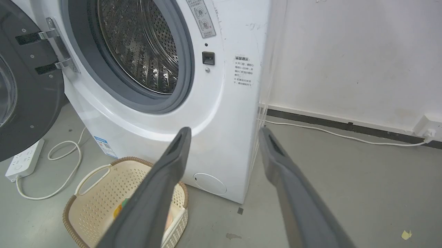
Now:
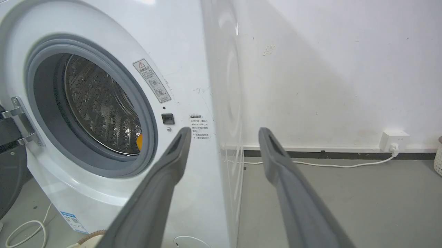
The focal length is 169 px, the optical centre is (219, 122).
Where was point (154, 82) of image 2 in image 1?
[200, 12]
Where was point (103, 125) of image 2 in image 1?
[133, 61]
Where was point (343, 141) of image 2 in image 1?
[376, 116]
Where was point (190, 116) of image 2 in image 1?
[235, 57]
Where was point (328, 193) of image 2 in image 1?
[344, 163]
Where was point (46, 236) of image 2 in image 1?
[81, 155]
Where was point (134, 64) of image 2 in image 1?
out of view
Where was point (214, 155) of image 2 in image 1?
[251, 104]
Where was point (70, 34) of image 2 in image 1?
out of view
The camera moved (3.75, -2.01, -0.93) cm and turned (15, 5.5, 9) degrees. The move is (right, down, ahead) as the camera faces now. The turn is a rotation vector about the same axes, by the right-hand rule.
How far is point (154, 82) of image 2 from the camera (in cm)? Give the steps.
Match in image 1: (200, 12)
Lens distortion: small
Without the rotation = (200, 12) rotated by (-15, -5.5, -9) degrees = (174, 70)
Shift in x = 174 - 154 = 20 px
Pixels from centre = 174 - 219 = -45 px
Depth = (focal length * move right - pixels from centre * move ahead) / shift = (169 * 3.75 - (-45) * (-0.93)) / 20 = (633.75 - 41.85) / 20 = 591.9 / 20 = 29.6 cm
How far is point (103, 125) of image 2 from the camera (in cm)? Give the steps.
Match in image 1: (133, 61)
Lens distortion: small
Without the rotation = (133, 61) rotated by (-15, -5.5, -9) degrees = (111, 121)
Shift in x = 111 - 103 = 8 px, too small to triangulate
Depth: about 56.0 cm
